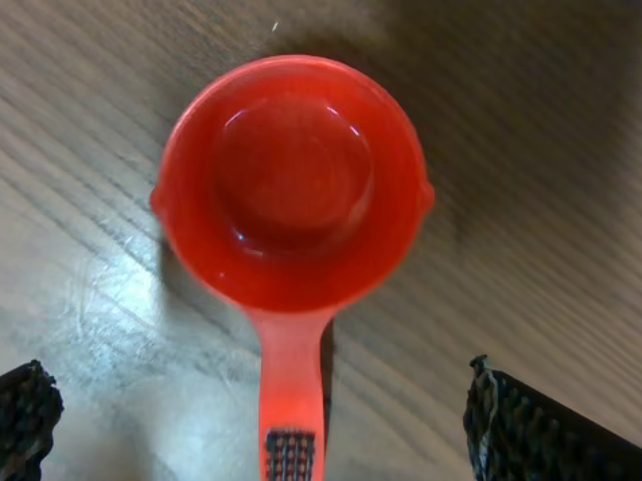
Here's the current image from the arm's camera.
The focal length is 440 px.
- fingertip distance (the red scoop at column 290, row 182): 6.4 cm
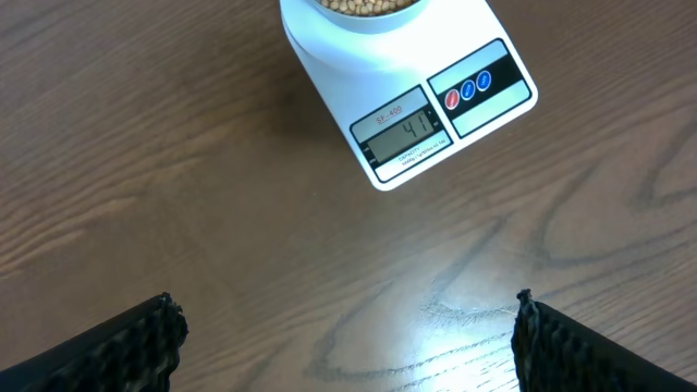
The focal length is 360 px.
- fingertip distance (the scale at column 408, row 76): 23.2 cm
